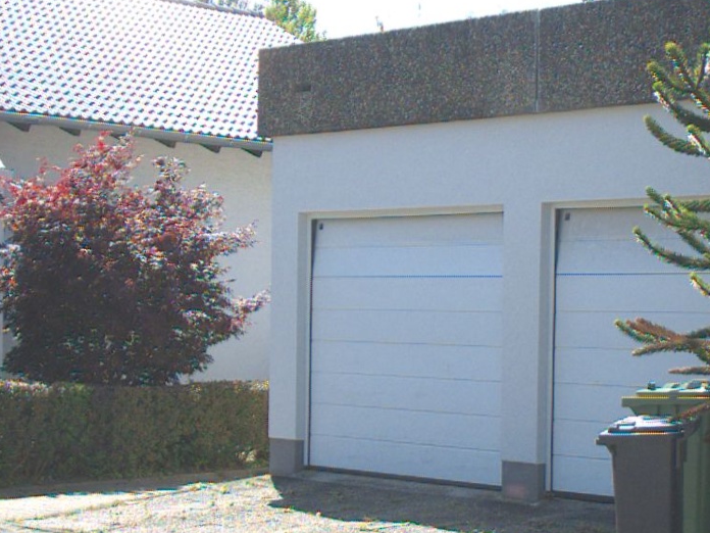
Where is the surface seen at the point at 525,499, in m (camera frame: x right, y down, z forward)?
(1.31, 1.70, 12.49)

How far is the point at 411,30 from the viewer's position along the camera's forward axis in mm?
13400

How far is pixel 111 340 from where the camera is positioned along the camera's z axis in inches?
674

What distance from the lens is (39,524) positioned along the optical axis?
12.1m

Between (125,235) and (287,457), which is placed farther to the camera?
(125,235)

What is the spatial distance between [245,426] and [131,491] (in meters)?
2.47

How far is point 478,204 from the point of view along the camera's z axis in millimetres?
13003

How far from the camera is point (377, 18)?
45.4ft

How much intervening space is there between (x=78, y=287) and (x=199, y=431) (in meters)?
1.84

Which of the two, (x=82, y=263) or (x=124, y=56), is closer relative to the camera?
(x=82, y=263)

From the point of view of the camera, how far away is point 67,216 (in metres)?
16.4

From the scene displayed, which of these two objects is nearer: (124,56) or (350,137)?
(350,137)

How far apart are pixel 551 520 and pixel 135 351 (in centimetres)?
692

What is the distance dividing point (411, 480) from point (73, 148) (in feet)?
27.6

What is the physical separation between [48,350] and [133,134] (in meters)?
2.39

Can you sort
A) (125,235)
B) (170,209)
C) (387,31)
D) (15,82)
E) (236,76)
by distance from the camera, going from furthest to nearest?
(236,76) > (15,82) > (170,209) > (125,235) > (387,31)

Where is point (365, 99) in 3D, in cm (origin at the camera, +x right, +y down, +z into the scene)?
(9, -132, 1374)

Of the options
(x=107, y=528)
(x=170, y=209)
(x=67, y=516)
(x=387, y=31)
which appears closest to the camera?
(x=107, y=528)

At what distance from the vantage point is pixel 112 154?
56.1 ft

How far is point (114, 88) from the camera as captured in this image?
21457mm

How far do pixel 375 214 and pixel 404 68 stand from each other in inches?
49.1

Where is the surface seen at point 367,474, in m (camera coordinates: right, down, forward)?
(0.11, 1.68, 13.94)

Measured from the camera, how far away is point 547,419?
12.5 m
